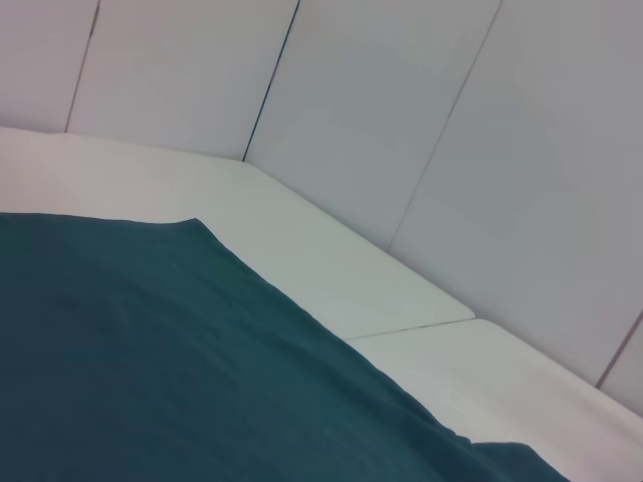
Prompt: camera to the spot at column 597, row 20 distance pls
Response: 83.3 centimeters

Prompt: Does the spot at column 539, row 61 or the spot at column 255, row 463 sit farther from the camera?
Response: The spot at column 539, row 61

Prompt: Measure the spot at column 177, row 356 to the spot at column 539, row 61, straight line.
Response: 67.7 centimeters

